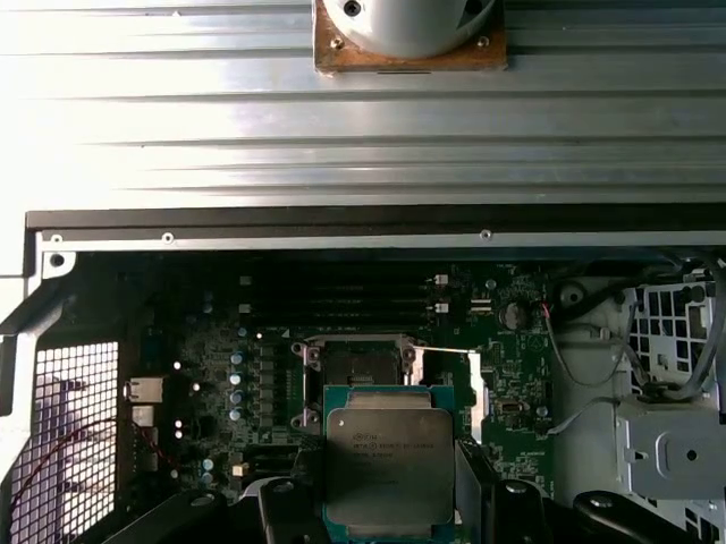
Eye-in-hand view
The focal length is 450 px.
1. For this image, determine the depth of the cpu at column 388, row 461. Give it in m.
0.149 m
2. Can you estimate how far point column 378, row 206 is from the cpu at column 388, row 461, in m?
0.102 m
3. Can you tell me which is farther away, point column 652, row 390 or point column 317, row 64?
Point column 317, row 64
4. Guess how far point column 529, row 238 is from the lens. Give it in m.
0.192 m
